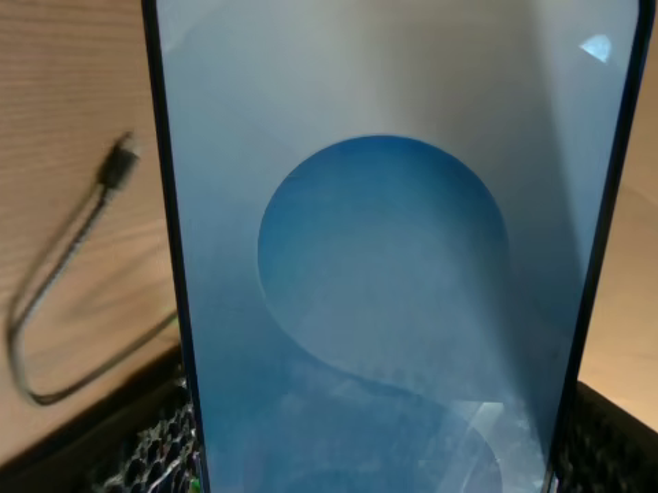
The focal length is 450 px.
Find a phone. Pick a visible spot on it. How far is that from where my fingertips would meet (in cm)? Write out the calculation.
Where the fingertips would meet: pixel (374, 404), depth ≈ 9.5 cm
Phone: pixel (392, 132), depth ≈ 6.6 cm
Ahead = object depth − fingertip depth = 6.6 − 9.5 = -2.9 cm
Right of the fingertips ≈ 0.3 cm
Down from the fingertips ≈ -5.1 cm
Straight-line distance = √(ahead² + right² + down²) = √((-2.9)² + 0.3² + (-5.1)²) = 5.9 cm
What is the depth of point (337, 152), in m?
0.067
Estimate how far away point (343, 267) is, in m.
0.073
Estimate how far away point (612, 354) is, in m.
0.845
